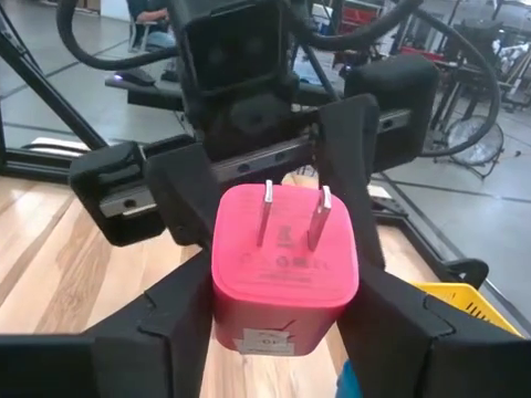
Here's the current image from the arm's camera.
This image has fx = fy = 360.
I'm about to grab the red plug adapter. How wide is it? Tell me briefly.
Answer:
Maybe 1.3 in.
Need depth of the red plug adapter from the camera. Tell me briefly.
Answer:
Close to 3.3 in.
